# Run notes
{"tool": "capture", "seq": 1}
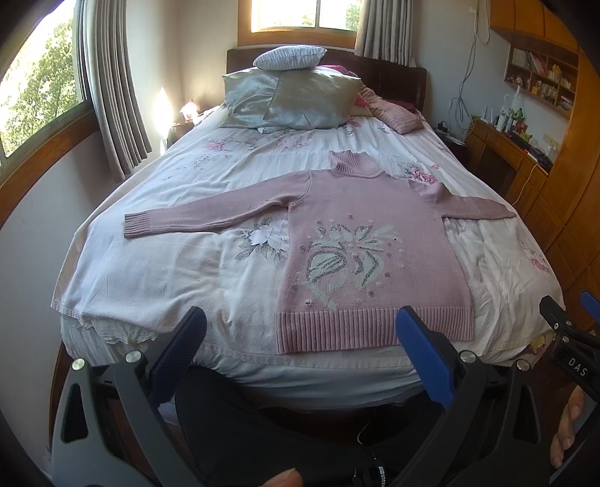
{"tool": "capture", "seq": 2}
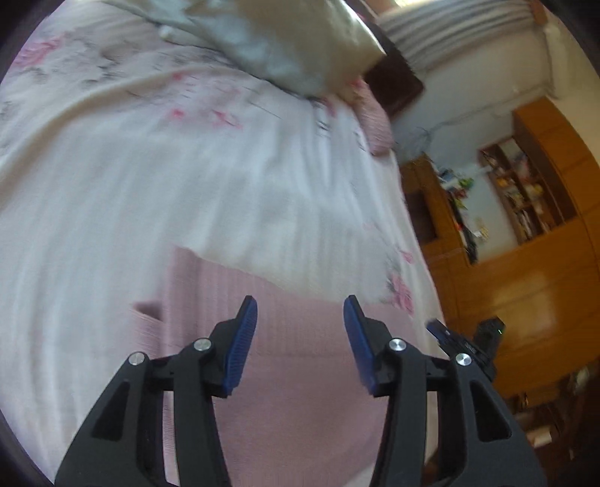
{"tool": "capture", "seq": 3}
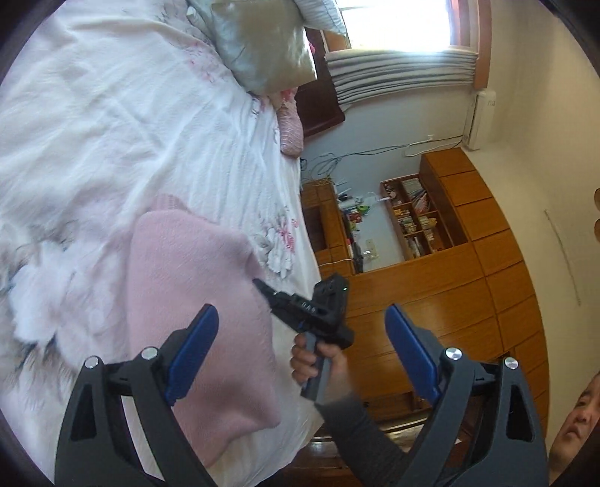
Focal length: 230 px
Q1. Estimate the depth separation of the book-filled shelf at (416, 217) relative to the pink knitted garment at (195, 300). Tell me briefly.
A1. Close to 238.8 centimetres.

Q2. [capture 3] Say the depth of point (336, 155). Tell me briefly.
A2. 238.7 centimetres, roughly.

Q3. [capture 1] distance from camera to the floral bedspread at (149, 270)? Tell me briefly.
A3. I'd say 41.3 centimetres.

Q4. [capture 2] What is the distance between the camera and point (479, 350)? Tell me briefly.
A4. 29.1 centimetres or so.

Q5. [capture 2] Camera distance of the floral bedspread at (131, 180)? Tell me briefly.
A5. 16.6 centimetres.

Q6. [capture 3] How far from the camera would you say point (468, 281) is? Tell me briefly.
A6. It's 171.2 centimetres away.

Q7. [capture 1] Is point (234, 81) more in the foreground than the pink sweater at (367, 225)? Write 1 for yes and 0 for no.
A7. 0

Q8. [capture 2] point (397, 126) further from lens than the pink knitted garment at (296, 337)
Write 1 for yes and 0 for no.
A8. 1

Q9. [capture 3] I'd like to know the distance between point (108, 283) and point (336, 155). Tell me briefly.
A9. ~252.8 centimetres

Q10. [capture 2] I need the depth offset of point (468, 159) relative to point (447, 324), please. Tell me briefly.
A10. Point (468, 159) is 53.2 centimetres farther back.

